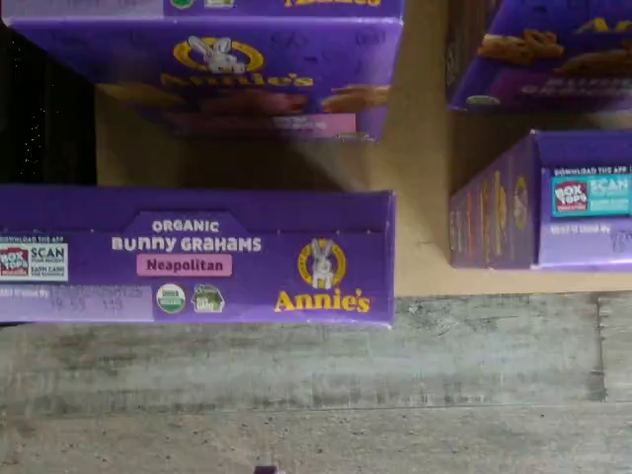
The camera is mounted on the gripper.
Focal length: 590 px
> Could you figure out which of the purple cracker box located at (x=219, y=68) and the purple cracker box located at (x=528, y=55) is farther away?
The purple cracker box located at (x=528, y=55).
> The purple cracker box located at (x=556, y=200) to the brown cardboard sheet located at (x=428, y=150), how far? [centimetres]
21.0 cm.
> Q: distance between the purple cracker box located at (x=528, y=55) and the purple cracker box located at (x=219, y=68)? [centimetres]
15.0 cm.
